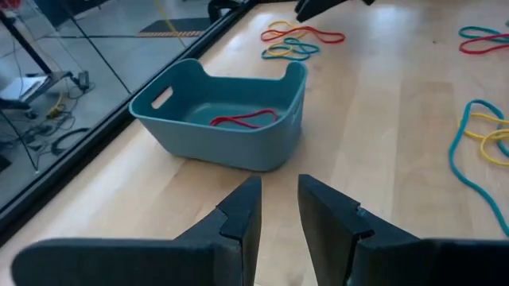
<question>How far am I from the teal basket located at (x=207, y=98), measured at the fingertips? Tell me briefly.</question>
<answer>The separation between the fingertips and the teal basket located at (x=207, y=98) measures 0.222 metres.</answer>
